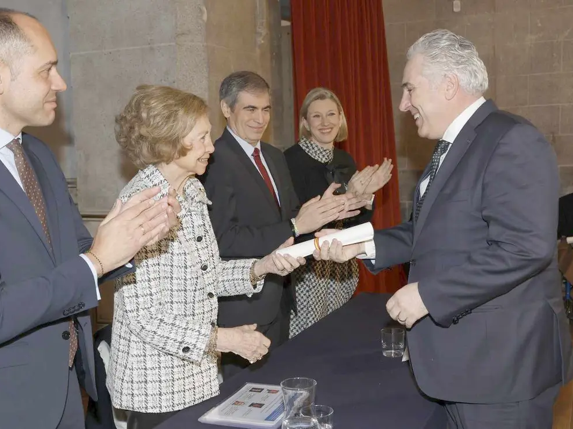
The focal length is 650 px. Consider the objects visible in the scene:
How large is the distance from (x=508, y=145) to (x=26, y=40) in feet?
4.44

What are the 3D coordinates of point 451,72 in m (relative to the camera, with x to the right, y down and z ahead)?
(0.51, -0.44, 2.05)

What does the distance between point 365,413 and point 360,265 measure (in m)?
3.89

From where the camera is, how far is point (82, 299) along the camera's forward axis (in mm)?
1637

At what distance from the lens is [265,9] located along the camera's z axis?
4.49 meters

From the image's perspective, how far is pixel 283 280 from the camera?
3.10m

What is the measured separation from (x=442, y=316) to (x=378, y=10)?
4.84 m

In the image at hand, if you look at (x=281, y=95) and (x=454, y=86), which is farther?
(x=281, y=95)

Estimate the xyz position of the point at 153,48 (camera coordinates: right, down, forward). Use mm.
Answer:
(-804, -1006, 3934)

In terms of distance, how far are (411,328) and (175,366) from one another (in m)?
0.76

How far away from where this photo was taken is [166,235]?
7.00ft

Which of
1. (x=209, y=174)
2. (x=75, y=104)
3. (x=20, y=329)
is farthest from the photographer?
(x=75, y=104)

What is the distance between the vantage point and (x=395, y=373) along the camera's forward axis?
2.20 m

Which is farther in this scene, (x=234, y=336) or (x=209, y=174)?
(x=209, y=174)

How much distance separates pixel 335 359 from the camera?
2.33 meters

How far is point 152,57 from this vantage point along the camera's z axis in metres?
3.94

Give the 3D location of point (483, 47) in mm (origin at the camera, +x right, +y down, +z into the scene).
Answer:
(2227, -1890, 7417)

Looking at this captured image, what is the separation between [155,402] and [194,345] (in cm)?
23

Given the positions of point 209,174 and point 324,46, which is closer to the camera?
point 209,174

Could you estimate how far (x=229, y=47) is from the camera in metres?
4.21

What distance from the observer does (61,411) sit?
1739 mm

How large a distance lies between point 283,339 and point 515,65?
5.40 m

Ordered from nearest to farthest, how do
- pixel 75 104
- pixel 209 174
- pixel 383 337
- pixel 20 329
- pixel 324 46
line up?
pixel 20 329, pixel 383 337, pixel 209 174, pixel 75 104, pixel 324 46
